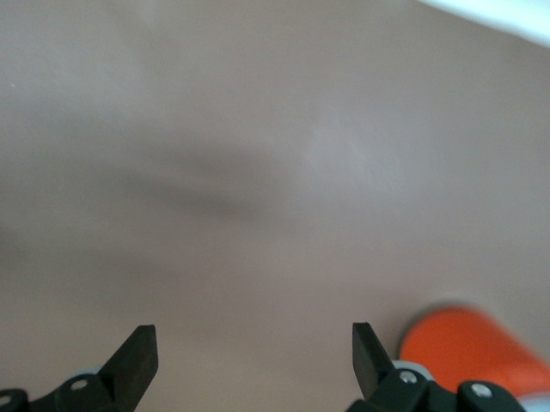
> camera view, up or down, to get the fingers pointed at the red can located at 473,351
down
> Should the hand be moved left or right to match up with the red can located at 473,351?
right
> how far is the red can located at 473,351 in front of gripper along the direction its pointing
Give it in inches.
9.7 inches
